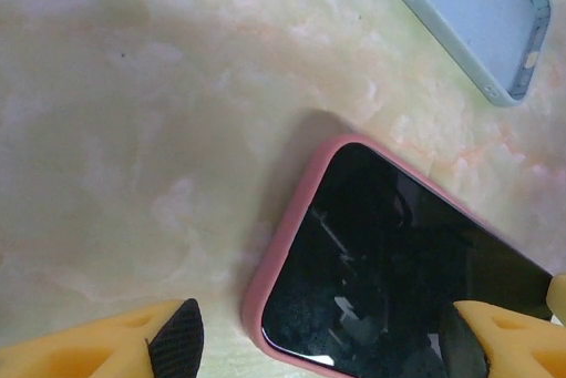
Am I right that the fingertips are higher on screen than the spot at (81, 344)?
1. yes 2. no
1
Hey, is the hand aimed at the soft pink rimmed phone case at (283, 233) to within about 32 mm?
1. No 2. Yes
2
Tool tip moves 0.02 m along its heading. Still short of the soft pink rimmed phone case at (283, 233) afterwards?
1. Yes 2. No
1
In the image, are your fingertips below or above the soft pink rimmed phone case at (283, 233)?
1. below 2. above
1
